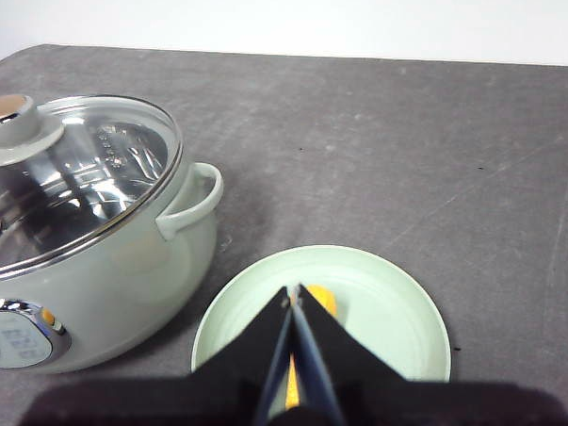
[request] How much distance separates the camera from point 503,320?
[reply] ~352 mm
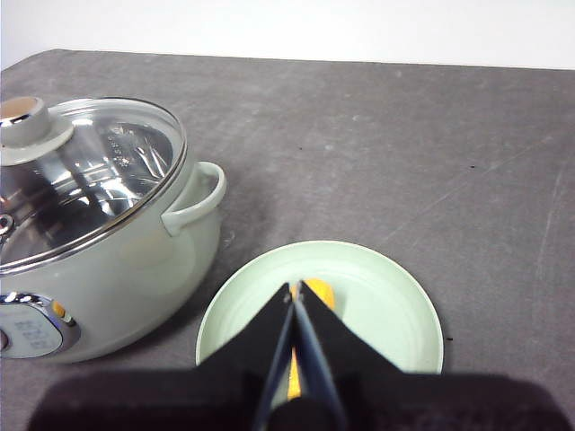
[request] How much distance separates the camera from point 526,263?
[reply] ~389 mm
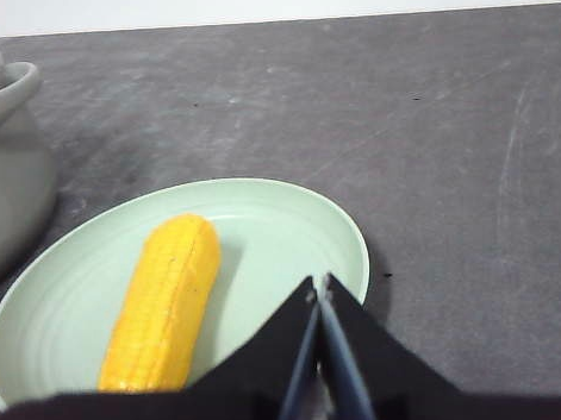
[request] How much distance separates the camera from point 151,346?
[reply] ~246 mm
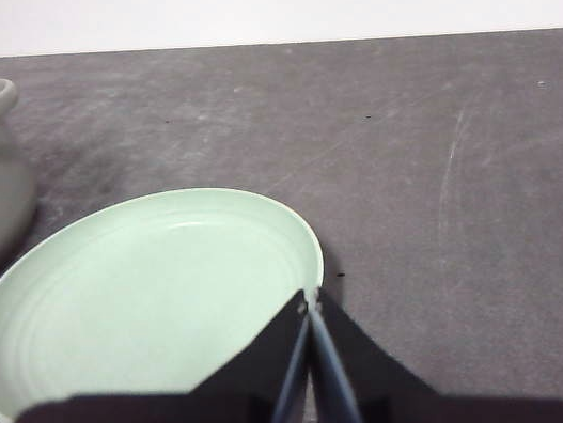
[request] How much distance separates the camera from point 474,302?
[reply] ~274 mm
